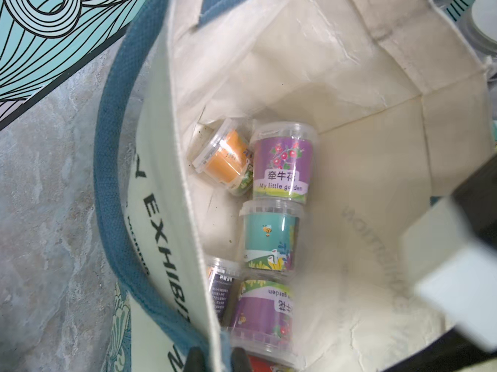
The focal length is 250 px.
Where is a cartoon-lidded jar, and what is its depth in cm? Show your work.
Pixel: (281, 141)
Edge pixels: (253, 158), (311, 164)
Apparent size = √((311 - 253)² + (164 - 158)²) = 58 px
True size ≈ 5.7 cm
Depth = focal length · true size / apparent size = 250 · 5.7 / 58 = 24.6 cm
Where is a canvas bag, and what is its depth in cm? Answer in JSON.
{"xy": [353, 60], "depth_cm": 19.5}
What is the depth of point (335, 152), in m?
0.254
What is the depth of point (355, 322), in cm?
23.1
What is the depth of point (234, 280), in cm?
25.8
